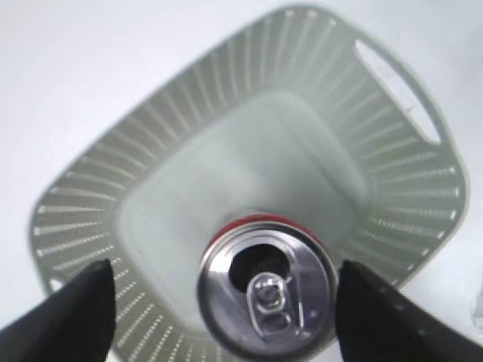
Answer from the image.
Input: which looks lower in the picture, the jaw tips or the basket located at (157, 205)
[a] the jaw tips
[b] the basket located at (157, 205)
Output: a
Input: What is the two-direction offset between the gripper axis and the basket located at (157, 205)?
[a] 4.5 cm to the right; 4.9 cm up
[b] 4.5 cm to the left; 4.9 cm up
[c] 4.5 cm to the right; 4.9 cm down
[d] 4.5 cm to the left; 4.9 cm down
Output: d
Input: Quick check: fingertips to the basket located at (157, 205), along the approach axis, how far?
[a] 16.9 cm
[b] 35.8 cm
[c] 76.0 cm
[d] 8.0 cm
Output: a
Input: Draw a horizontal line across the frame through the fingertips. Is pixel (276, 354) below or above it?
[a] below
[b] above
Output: a
